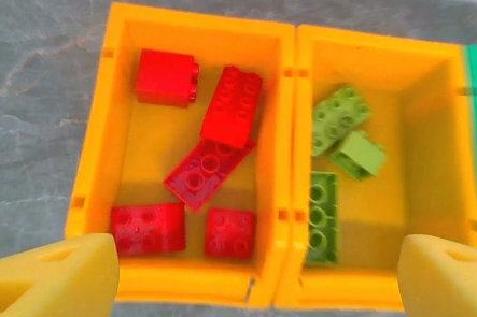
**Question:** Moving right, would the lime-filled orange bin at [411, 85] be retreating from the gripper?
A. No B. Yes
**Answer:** B

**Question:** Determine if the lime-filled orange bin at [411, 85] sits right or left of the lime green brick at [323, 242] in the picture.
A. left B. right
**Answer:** B

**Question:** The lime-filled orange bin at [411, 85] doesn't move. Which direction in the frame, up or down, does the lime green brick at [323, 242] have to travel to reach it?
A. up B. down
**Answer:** A

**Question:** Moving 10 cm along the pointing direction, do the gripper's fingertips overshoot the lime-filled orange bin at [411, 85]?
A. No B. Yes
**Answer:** A

